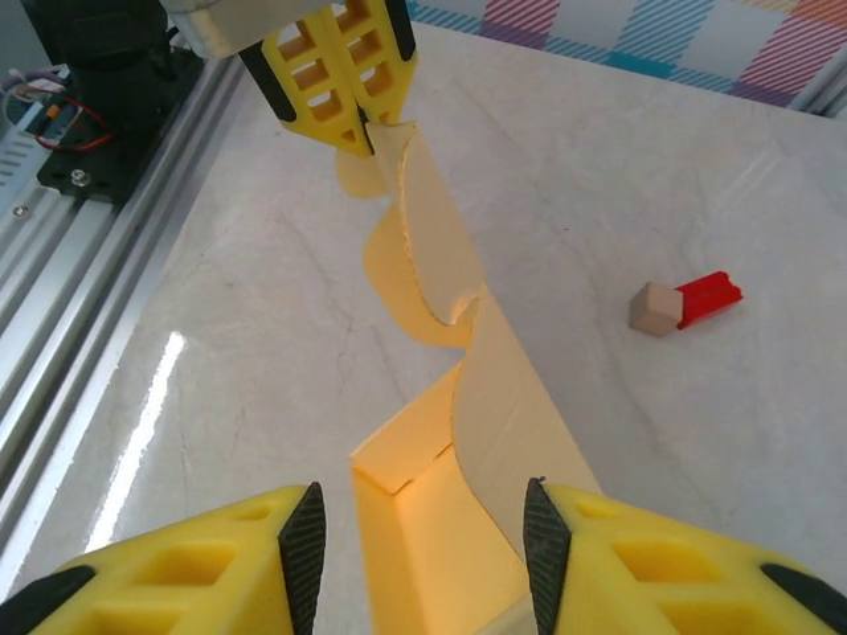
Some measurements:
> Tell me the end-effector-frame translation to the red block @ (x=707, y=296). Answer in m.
right 0.244, down 0.105, forward 0.337
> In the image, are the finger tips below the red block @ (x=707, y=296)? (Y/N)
Y
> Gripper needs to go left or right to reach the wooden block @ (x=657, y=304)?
right
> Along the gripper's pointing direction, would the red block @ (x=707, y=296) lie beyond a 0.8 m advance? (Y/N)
N
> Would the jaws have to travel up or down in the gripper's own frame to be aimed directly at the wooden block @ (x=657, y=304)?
down
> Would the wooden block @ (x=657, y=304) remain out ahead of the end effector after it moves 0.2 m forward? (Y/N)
Y
